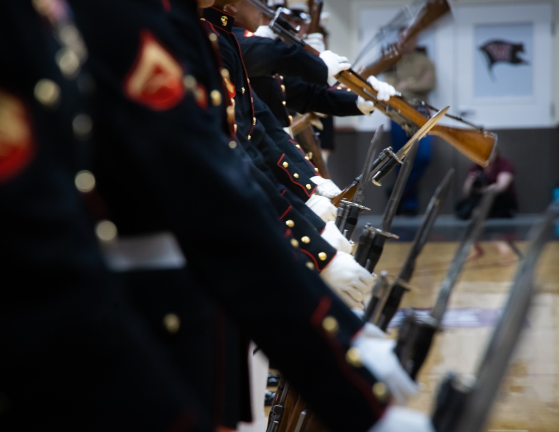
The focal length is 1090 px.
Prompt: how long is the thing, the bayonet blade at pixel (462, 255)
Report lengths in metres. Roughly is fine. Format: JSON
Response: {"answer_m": 0.3}

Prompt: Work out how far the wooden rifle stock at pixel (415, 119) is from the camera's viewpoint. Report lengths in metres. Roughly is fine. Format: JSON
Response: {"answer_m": 4.5}

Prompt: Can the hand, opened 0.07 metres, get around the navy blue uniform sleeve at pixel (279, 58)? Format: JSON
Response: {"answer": false}

